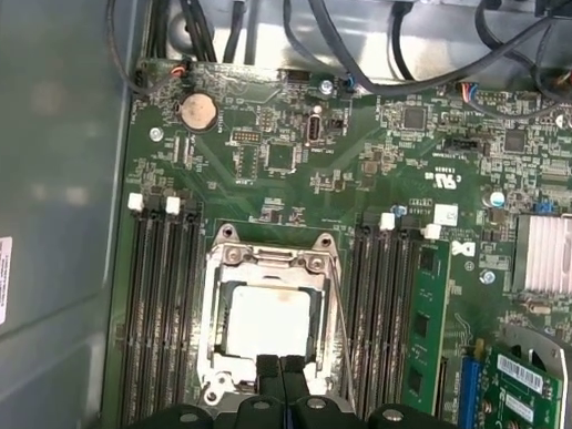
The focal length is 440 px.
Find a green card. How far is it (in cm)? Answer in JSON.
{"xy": [527, 399], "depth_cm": 19.3}
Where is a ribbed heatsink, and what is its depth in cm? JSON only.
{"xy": [560, 255], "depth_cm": 23.5}
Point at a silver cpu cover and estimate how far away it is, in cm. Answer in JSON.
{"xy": [268, 262], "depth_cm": 24.4}
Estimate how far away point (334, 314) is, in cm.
24.6
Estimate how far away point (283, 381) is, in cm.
13.5
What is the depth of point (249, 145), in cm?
25.2
